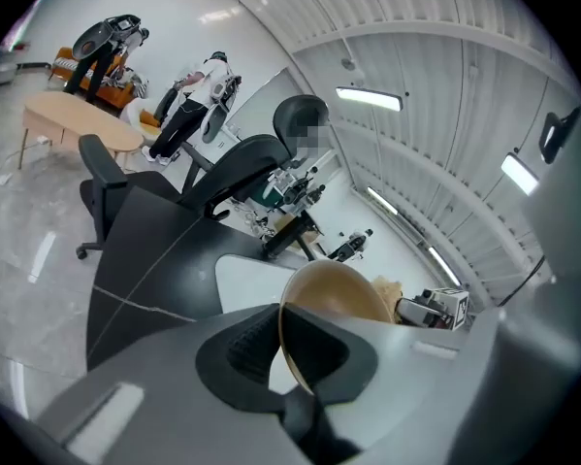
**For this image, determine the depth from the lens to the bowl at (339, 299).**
0.138 metres

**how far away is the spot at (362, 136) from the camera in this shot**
2.756 metres

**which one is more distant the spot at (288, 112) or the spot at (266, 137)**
the spot at (288, 112)

